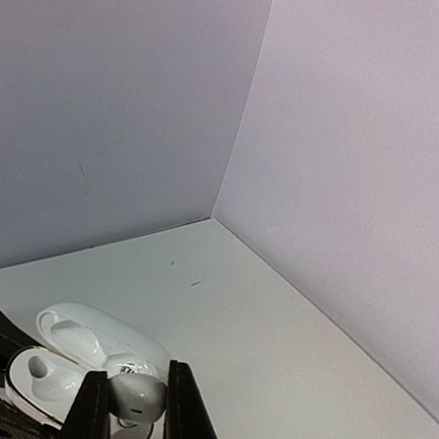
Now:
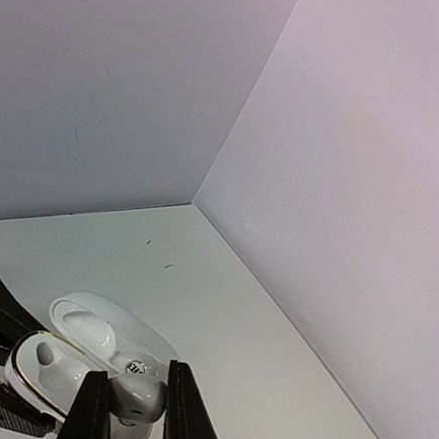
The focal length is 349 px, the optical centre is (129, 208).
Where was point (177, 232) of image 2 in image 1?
[200, 249]
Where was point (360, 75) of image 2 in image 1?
[350, 54]
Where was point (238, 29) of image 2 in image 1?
[221, 35]
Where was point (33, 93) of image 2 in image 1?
[30, 135]
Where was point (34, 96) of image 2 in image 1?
[32, 138]
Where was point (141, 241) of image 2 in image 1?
[164, 264]
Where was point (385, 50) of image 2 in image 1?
[370, 22]
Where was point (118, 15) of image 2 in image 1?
[97, 44]
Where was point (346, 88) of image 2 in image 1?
[339, 71]
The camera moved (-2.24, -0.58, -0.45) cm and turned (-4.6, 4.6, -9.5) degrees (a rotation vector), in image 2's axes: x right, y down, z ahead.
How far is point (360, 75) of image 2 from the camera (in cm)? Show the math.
Same point in image 1: (350, 54)
Lens distortion: too large to triangulate
Depth by eye ~ 47.9 cm
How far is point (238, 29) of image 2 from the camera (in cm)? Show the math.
Same point in image 1: (221, 35)
Lens distortion: too large to triangulate
Depth by eye ~ 54.5 cm
